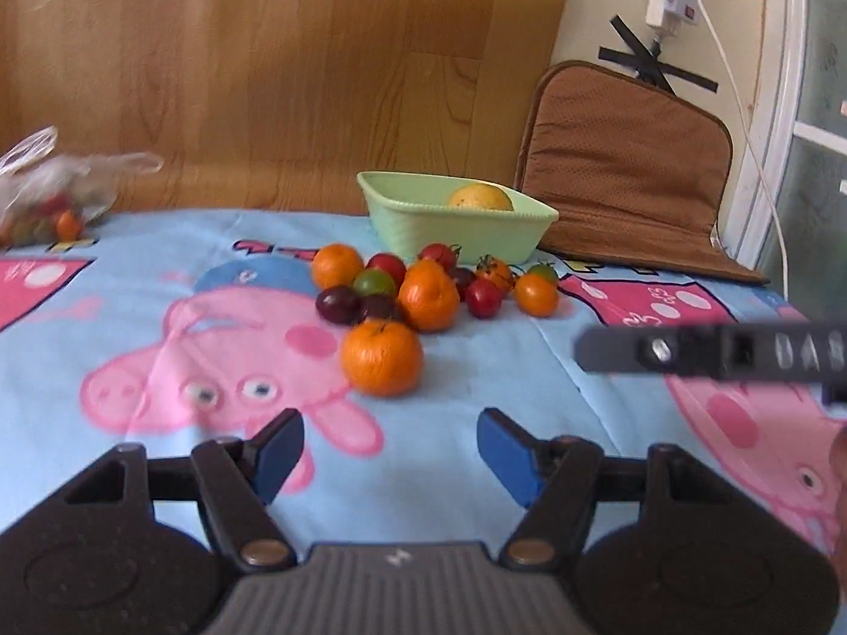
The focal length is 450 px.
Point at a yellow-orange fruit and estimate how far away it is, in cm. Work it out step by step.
Position in the image: (481, 198)
Edge pixels: (451, 195), (509, 198)
Size in pixels = √((509 − 451)² + (198 − 195)²) = 58 px
Physical size ≈ 5.4 cm
Depth = focal length × physical size / size in pixels = 450 × 5.4 / 58 = 41.9 cm
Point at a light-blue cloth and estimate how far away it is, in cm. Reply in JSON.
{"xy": [55, 333], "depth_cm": 23.3}
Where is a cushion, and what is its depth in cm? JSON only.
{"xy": [622, 176], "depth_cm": 55.3}
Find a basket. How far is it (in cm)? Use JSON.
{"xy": [450, 231], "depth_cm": 37.0}
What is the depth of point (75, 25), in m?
0.372
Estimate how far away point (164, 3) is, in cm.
38.6
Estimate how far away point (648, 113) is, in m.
0.509
